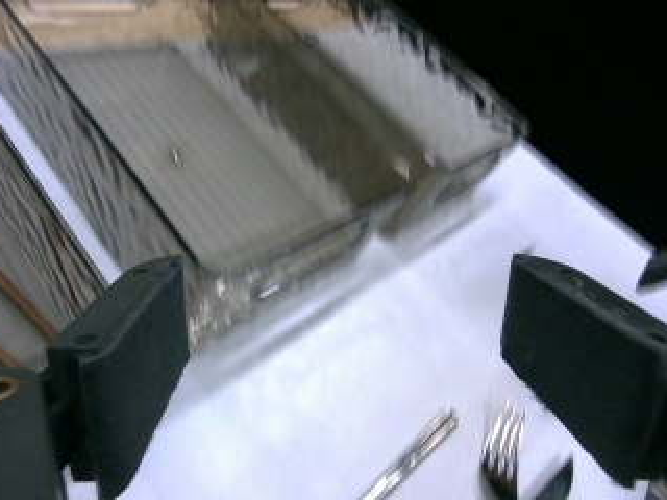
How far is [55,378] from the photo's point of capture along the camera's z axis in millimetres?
62

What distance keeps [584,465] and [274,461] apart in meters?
0.211

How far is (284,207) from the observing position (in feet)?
1.070

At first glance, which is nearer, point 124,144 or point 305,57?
point 124,144

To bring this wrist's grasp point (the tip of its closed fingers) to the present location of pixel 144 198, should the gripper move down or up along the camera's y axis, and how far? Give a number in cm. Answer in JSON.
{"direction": "up", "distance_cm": 2.9}

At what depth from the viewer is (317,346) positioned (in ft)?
0.886

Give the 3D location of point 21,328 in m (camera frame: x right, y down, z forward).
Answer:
(-0.147, 0.037, 0.204)

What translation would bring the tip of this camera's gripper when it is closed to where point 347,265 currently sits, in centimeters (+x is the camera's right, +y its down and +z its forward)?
(0.5, 0.3, 20.6)

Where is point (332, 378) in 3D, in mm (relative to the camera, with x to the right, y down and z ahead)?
(-1, 74, 261)

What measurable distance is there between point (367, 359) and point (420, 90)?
288mm

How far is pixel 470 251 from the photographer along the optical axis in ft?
1.278

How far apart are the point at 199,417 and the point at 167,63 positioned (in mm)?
294

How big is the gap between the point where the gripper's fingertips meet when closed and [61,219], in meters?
0.119

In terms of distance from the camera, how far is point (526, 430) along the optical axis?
0.297m

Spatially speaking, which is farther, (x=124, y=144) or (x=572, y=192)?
(x=572, y=192)

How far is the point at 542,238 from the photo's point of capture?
45.1cm

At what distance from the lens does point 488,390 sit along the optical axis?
0.305 m

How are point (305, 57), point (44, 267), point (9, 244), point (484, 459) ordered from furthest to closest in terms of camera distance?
point (305, 57) > point (484, 459) > point (9, 244) > point (44, 267)

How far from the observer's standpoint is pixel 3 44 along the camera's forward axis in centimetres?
24.6

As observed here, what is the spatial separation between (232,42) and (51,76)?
0.182m

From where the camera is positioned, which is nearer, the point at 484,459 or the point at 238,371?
the point at 238,371

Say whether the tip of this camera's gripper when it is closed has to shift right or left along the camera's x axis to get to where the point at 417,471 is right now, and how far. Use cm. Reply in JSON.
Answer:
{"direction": "right", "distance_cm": 4.2}

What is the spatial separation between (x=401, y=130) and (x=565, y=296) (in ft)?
0.782

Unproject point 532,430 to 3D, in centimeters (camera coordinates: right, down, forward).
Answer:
(12.9, 11.7, 29.9)

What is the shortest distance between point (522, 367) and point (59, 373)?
0.275 feet

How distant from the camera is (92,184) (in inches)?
8.95

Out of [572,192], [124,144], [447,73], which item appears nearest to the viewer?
[124,144]
